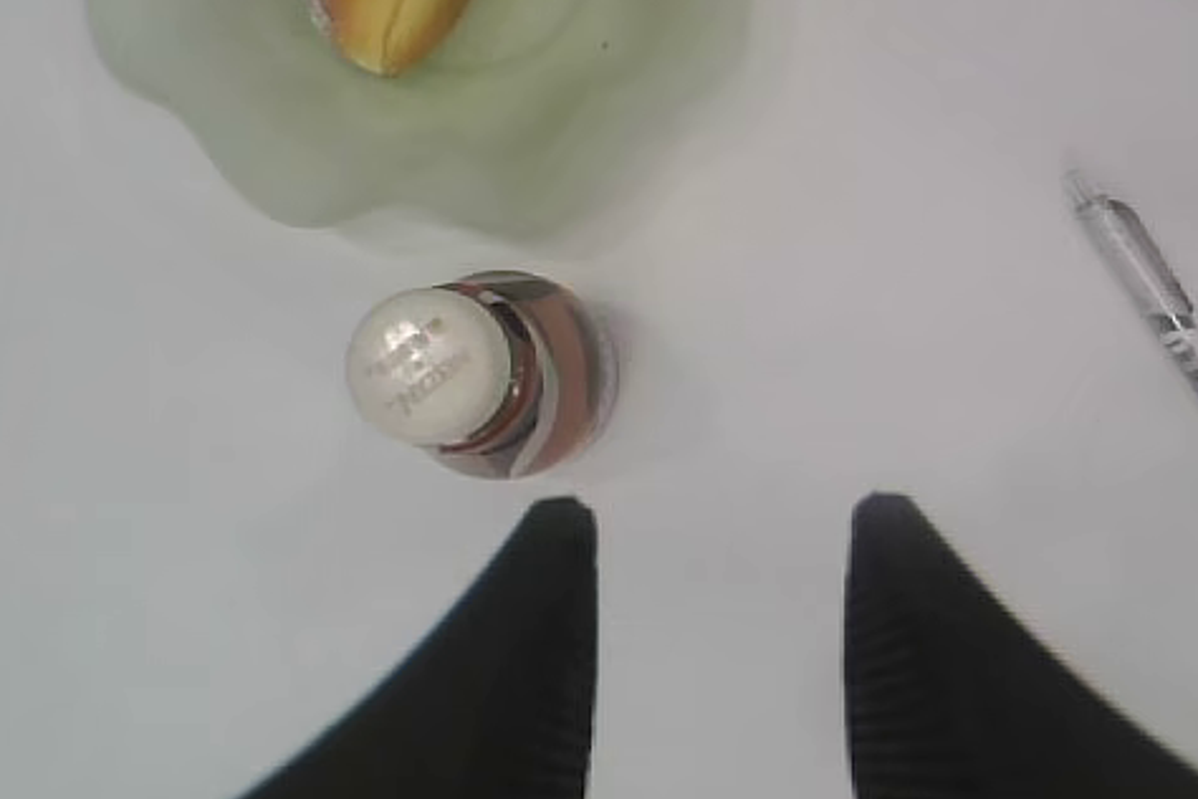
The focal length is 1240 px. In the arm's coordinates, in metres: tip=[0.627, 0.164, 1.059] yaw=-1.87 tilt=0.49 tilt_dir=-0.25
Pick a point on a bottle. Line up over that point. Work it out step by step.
Bottle: pixel (484, 370)
Where the gripper would land: (730, 462)
Gap right in the image ≈ -0.050 m
Gap up in the image ≈ 0.025 m
Image right, in the arm's axes = (cos(yaw), sin(yaw)) = (cos(-1.87), sin(-1.87)) = (-0.295, -0.956)
Image up, in the arm's axes = (-sin(yaw), cos(yaw)) = (0.956, -0.295)
Move = gap right · image right + gap up · image up = -0.050 · (-0.295, -0.956) + 0.025 · (0.956, -0.295) = (0.039, 0.040) m
New position = tip + move = (0.627, 0.164) + (0.039, 0.040) = (0.666, 0.204) m
Length of the move = √(0.039² + 0.040²) = 0.056 m
Lined up already (within 0.02 m)? 0.056 ≥ 0.02, so no
